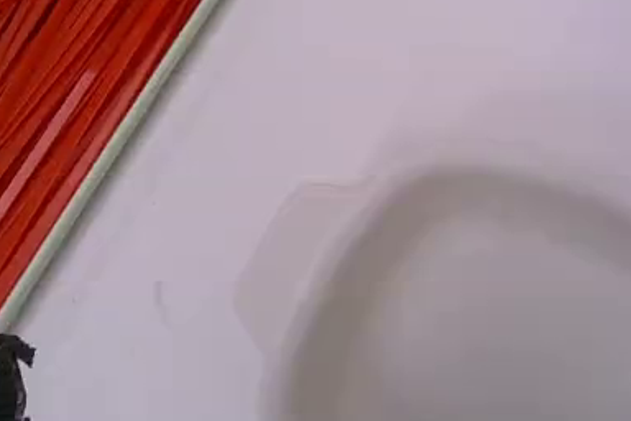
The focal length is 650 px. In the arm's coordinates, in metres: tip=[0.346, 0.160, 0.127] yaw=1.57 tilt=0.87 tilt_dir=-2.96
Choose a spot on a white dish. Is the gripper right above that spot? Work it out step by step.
White dish: pixel (493, 339)
Where the gripper would land: (428, 389)
Gap right in the image ≈ 0.025 m
Gap up in the image ≈ 0.017 m
Image right, in the arm's axes = (cos(yaw), sin(yaw)) = (cos(1.57), sin(1.57)) = (0.001, 1.000)
Image up, in the arm's axes = (-sin(yaw), cos(yaw)) = (-1.000, 0.001)
Move = gap right × image right + gap up × image up = 0.025 × (0.001, 1.000) + 0.017 × (-1.000, 0.001) = (-0.017, 0.025) m
Goal = tip + move = (0.346, 0.160) + (-0.017, 0.025) = (0.329, 0.185) m
Distance to move = √((-0.017)² + 0.025²) = 0.030 m
Lined up (within 0.02 m)? 0.030 ≥ 0.02, so no
